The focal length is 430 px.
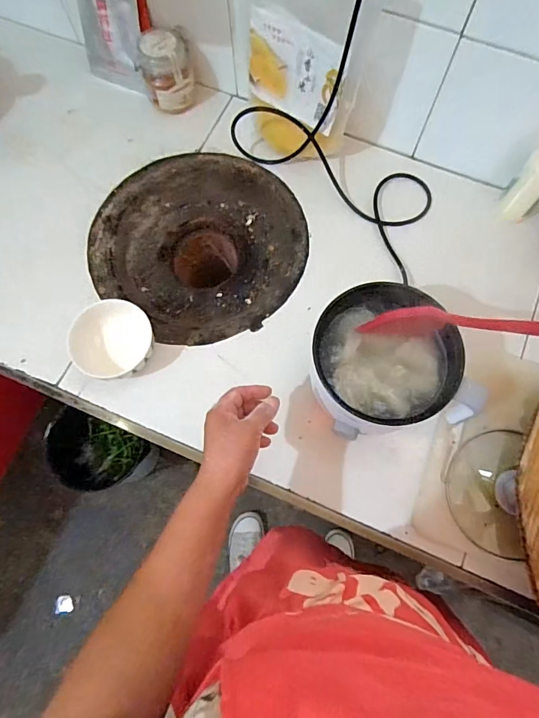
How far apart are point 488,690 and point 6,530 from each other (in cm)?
142.3

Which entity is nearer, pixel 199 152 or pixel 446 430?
pixel 446 430

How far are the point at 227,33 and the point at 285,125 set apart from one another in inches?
6.20

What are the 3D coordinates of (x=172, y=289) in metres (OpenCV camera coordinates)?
(-0.165, -0.118, 0.737)

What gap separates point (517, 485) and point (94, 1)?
93.4 cm

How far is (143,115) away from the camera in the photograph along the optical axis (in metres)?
0.867

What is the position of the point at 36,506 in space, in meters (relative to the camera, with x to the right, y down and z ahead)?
(-0.698, 0.443, 1.303)

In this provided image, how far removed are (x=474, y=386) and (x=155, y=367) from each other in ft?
1.383

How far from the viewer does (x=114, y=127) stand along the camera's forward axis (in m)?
0.848

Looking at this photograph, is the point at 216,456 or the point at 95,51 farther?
the point at 95,51

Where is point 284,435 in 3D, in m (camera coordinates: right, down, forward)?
(0.021, 0.108, 0.605)

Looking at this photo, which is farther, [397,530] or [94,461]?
[94,461]

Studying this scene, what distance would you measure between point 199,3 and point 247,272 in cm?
40.3

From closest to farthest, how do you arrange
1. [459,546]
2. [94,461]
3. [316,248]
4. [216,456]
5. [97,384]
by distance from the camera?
1. [216,456]
2. [459,546]
3. [97,384]
4. [316,248]
5. [94,461]

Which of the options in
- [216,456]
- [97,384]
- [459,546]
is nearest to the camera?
[216,456]

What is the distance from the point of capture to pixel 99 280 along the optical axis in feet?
2.244

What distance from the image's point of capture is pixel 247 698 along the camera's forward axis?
212mm

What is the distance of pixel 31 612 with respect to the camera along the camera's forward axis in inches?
50.08

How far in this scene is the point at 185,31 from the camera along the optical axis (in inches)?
27.67

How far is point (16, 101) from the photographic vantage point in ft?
2.678

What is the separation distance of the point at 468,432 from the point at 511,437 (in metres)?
0.063

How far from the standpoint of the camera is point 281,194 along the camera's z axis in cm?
73.6

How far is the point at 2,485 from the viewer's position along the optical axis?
1.293 m
